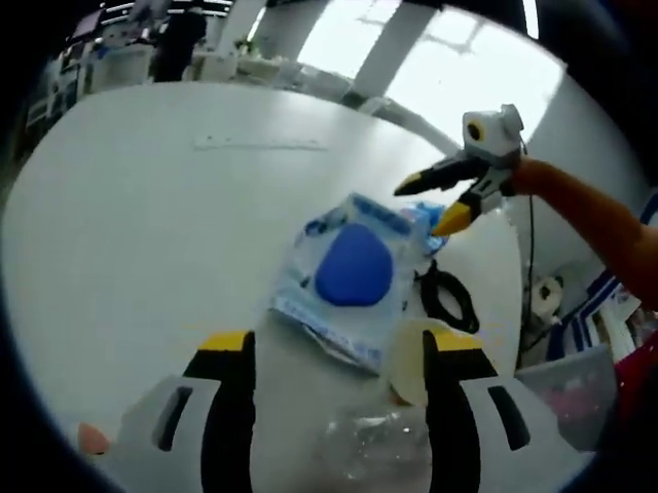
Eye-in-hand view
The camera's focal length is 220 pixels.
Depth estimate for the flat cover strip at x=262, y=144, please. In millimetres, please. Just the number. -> 344
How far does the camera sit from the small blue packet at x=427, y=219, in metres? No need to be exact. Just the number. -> 0.31
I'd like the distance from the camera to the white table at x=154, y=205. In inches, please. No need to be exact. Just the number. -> 7
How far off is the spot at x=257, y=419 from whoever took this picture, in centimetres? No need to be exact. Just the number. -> 10
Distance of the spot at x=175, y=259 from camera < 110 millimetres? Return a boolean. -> false
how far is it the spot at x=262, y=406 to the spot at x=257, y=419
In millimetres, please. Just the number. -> 11
